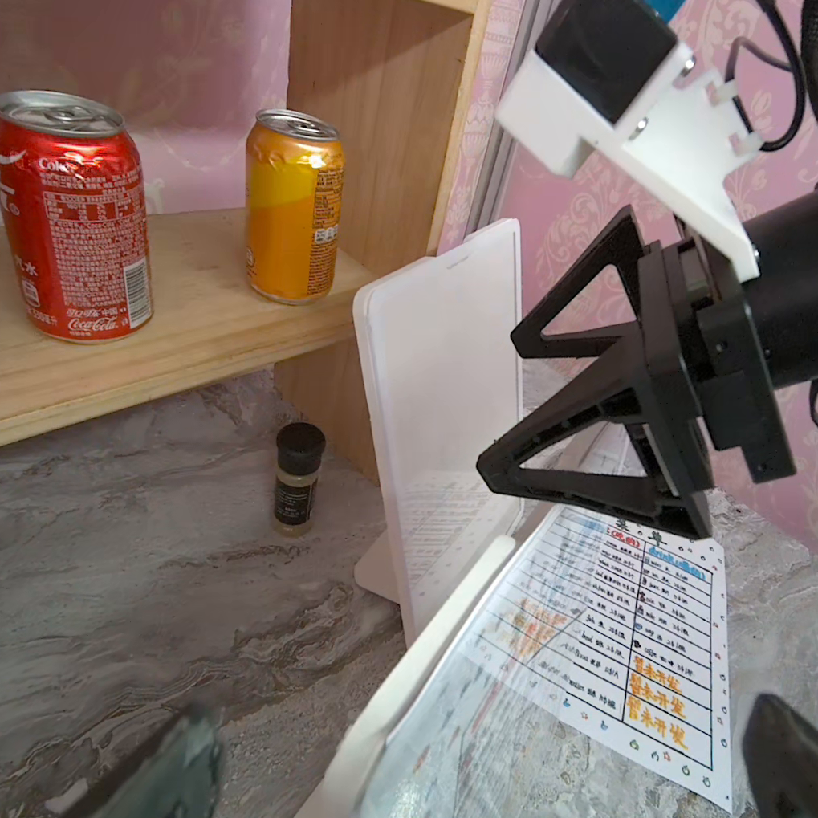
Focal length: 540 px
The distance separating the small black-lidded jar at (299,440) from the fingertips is 41 cm.
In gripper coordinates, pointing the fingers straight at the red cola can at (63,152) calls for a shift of 20 cm left and 8 cm up.
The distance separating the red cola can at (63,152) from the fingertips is 31 cm.
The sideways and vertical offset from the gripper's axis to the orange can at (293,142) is 12 cm left and 8 cm up.
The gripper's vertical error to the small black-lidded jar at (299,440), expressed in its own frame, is 14 cm down.
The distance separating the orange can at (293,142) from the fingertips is 35 cm.
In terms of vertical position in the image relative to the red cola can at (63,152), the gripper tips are further down.
